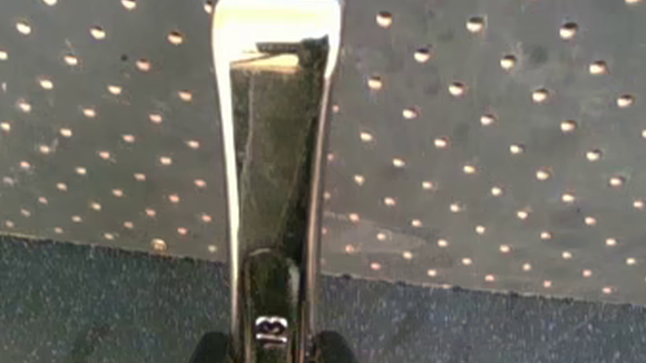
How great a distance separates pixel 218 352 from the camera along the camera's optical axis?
0.294 ft

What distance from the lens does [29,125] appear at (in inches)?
9.21

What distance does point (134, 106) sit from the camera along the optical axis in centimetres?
22.0

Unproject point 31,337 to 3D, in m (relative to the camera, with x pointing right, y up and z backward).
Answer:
(-0.137, -0.073, -0.282)

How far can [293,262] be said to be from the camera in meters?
0.08

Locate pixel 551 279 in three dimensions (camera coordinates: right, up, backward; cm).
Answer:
(10.2, -4.4, -29.4)

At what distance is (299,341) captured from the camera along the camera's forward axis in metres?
0.08

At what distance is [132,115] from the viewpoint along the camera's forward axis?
22.4 centimetres

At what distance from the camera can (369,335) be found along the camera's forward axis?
0.29 m

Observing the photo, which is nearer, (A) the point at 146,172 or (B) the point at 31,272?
(A) the point at 146,172

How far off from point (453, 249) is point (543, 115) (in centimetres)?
8.8

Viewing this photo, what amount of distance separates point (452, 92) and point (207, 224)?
0.430ft

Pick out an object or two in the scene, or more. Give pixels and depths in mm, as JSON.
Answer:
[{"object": "pegboard", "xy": [614, 86], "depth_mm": 198}]

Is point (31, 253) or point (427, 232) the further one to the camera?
point (31, 253)

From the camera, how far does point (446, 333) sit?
295 millimetres

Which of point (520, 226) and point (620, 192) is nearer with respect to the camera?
point (620, 192)

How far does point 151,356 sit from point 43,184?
0.09 m
